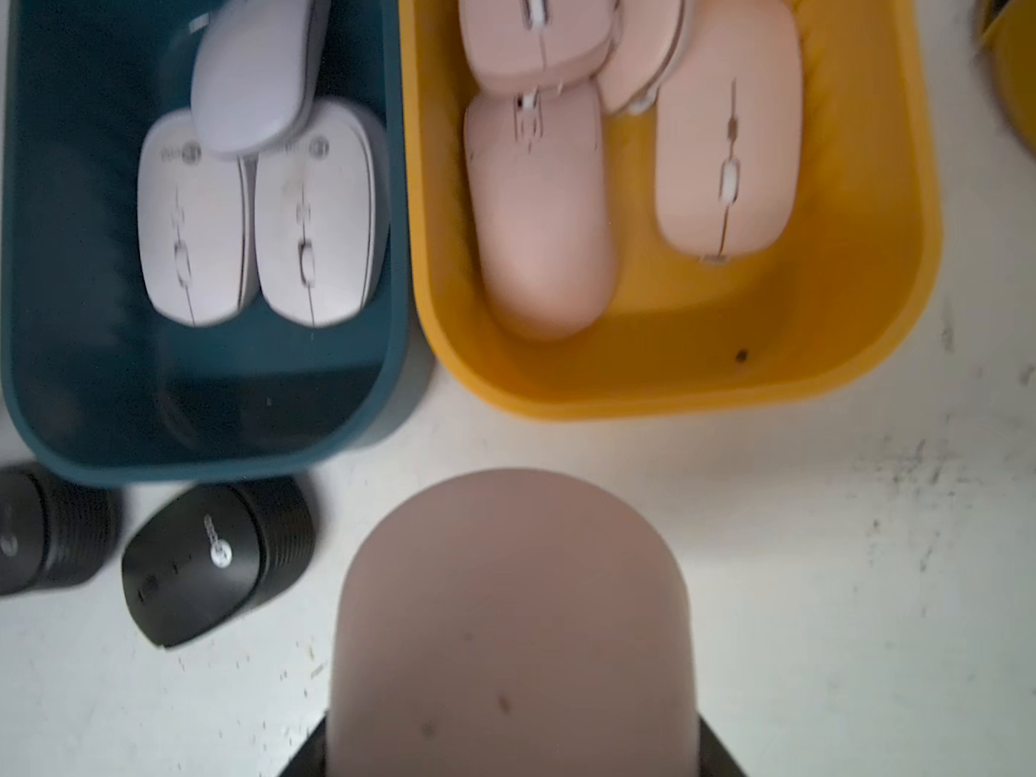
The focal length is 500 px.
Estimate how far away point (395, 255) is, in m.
0.172
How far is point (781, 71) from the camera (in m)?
0.199
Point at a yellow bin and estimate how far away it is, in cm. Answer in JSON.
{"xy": [766, 328], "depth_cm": 21.3}
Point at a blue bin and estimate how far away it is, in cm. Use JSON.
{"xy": [139, 399], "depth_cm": 23.6}
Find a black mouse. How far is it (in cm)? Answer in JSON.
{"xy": [223, 550], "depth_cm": 21.2}
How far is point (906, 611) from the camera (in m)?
0.201
